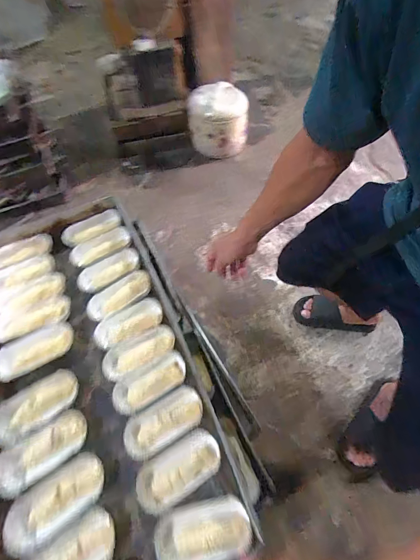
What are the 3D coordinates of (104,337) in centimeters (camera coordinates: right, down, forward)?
(-22.5, 11.8, 74.1)

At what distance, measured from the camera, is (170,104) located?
1.362 metres

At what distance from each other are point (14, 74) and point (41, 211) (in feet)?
1.683

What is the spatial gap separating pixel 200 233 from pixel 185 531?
944mm

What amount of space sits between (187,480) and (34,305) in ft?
1.646

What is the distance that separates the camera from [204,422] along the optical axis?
2.086 ft

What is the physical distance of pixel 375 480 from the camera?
844 mm

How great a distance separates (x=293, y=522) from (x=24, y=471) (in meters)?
0.593

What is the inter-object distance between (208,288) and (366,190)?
2.105 ft

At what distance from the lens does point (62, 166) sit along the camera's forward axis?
1393 millimetres

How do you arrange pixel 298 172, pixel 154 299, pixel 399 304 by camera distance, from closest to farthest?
pixel 298 172
pixel 399 304
pixel 154 299

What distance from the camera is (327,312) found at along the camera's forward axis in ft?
3.430

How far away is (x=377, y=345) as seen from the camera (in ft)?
3.318

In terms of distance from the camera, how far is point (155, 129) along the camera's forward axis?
4.763 ft

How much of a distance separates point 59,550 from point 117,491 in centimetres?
10.3

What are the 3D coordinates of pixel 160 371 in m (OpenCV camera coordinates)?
(-0.099, 0.182, 0.698)

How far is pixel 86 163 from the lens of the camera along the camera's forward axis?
147.9 centimetres

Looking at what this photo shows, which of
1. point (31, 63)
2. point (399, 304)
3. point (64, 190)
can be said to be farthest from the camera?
point (31, 63)

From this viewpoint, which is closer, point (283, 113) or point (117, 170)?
point (117, 170)

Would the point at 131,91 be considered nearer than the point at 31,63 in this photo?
Yes

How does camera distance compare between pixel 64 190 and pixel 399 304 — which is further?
pixel 64 190

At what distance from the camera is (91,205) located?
909 mm

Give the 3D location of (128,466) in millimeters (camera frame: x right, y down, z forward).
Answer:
(-140, 326, 628)
